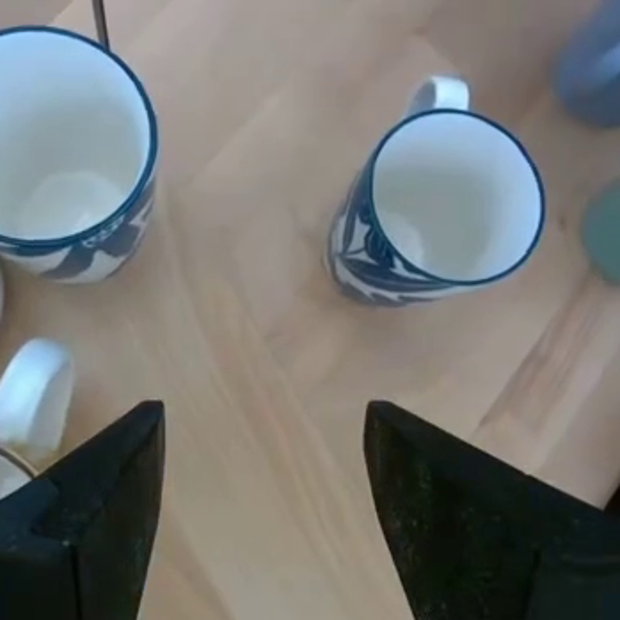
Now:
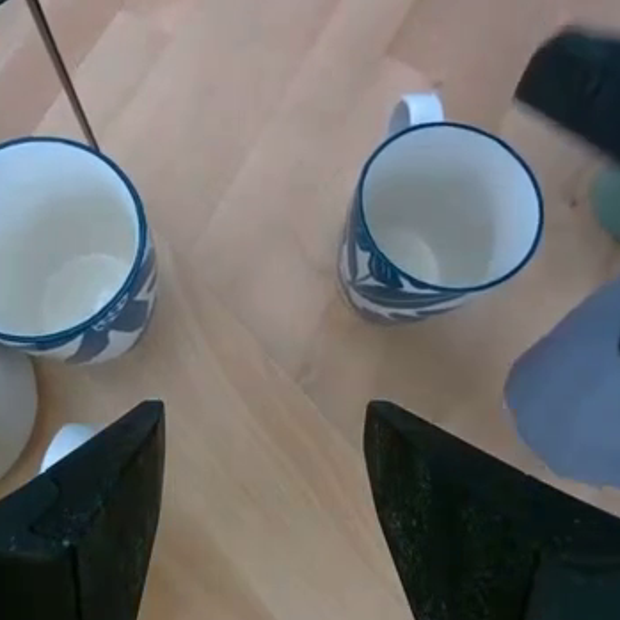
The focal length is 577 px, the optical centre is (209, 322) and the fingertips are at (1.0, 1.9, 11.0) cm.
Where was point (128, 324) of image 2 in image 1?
[116, 247]
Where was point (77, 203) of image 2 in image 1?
[85, 109]
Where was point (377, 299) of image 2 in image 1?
[363, 276]
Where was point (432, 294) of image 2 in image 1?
[421, 281]
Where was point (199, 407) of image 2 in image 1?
[167, 352]
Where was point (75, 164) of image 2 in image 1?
[91, 66]
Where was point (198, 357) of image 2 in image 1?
[174, 299]
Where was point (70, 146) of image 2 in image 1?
[88, 45]
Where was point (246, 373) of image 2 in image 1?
[219, 325]
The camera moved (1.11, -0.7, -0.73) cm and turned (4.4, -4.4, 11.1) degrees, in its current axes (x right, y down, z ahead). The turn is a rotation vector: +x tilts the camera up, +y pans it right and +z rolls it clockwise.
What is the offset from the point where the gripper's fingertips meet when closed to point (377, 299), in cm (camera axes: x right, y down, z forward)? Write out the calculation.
In image 1: (363, 276)
Lens distortion: small
Without the rotation = (363, 276) rotated by (-4.4, 4.4, -11.1) degrees = (403, 286)
Disparity in x = 403 − 377 = 26 px
Pixels from centre = 403 − 209 = 194 px
Depth = (focal length × move right − pixels from centre × move ahead) ÷ disparity = (577 × 1.11 − 194 × (-0.73)) ÷ 26 = (640.47 − (-141.62)) ÷ 26 = 782.09 ÷ 26 = 30.1 cm
Right of the camera = (x − centre x) × depth ÷ focal length = (377 − 209) × 30.1 ÷ 577 = 8.8 cm
Down from the camera = (y − centre y) × depth ÷ focal length = (299 − 322) × 30.1 ÷ 577 = -1.2 cm
Offset = (right, down, depth) − fingertips = (8.8, -1.2, 30.1) − (1.0, 1.9, 11.0) = (7.8, -3.1, 19.1) cm
Is that point where the fingertips would close? no
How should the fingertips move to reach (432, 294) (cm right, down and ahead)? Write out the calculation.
In image 1: (421, 281)
Lens distortion: small
Without the rotation = (421, 281) rotated by (-4.4, 4.4, -11.1) degrees = (463, 279)
Disparity in x = 463 − 432 = 31 px
Pixels from centre = 463 − 209 = 254 px
Depth = (focal length × move right − pixels from centre × move ahead) ÷ disparity = (577 × 1.11 − 254 × (-0.73)) ÷ 31 = (640.47 − (-185.42)) ÷ 31 = 825.89 ÷ 31 = 26.6 cm
Right of the camera = (x − centre x) × depth ÷ focal length = (432 − 209) × 26.6 ÷ 577 = 10.3 cm
Down from the camera = (y − centre y) × depth ÷ focal length = (294 − 322) × 26.6 ÷ 577 = -1.3 cm
Offset = (right, down, depth) − fingertips = (10.3, -1.3, 26.6) − (1.0, 1.9, 11.0) = (9.3, -3.2, 15.6) cm
Is that point where the fingertips would close? no
